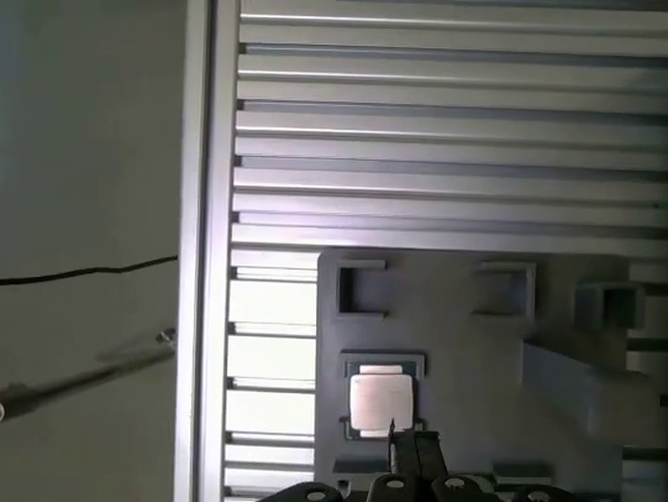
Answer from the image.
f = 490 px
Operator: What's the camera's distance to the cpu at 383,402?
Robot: Approx. 32.7 cm.
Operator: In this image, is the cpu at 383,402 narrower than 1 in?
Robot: No.
